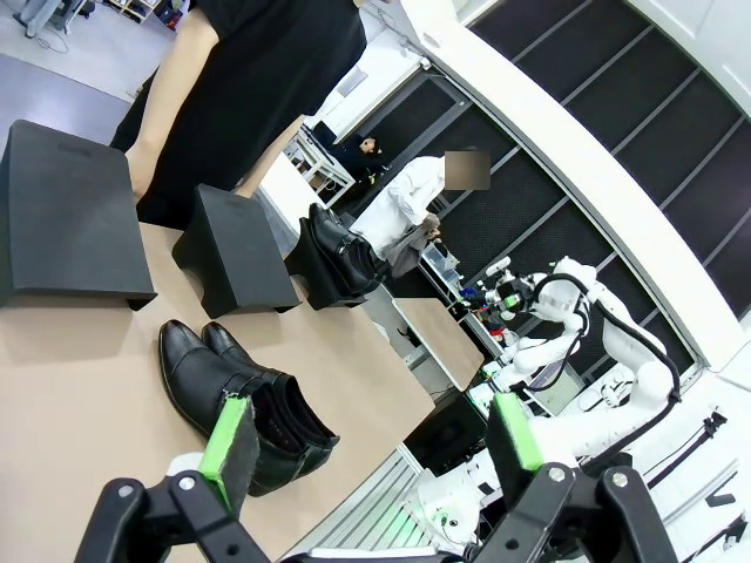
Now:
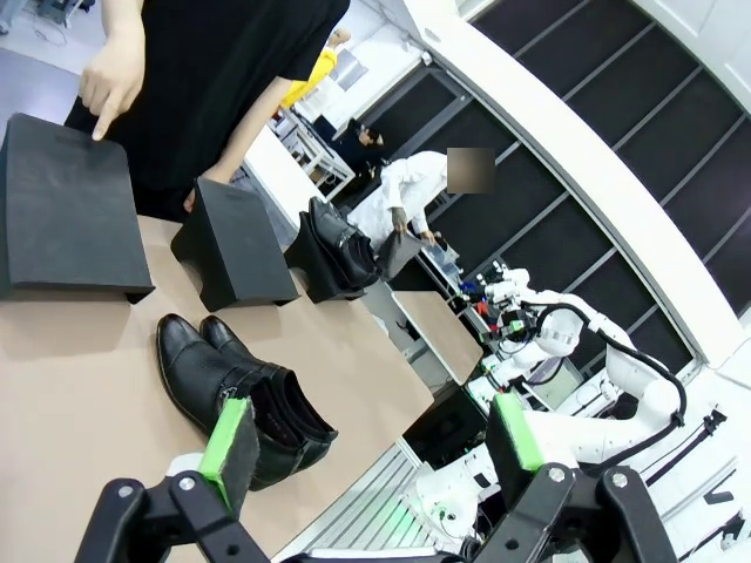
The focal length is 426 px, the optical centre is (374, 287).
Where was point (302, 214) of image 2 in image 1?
[302, 220]
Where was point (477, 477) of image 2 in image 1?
[480, 486]
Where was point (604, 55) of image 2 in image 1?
[603, 59]
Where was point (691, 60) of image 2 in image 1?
[689, 62]
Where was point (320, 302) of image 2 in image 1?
[321, 308]
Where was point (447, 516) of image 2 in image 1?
[449, 522]
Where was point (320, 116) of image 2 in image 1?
[320, 122]
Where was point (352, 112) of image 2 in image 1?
[352, 117]
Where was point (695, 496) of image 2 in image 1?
[697, 499]
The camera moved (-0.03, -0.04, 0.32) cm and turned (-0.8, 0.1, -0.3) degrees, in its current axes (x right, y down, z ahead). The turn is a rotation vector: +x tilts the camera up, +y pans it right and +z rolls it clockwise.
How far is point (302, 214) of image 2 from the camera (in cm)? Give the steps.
Match in image 1: (302, 220)
Lens distortion: small
Without the rotation = (302, 220) rotated by (0.8, -0.1, 0.3) degrees = (301, 213)
Shift in x = 301 − 302 = -1 px, too small to triangulate
Depth ≈ 108.6 cm
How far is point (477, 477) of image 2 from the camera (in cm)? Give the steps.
Match in image 1: (480, 486)
Lens distortion: too large to triangulate
Depth ≈ 98.3 cm
